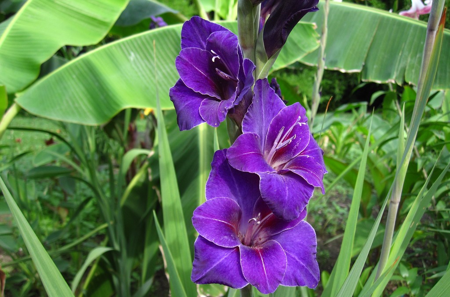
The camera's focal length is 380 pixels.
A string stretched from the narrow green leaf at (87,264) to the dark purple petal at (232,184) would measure 37 centimetres.
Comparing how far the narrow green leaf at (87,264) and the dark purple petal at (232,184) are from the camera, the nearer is the dark purple petal.
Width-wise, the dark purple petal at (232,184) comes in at 4 centimetres.
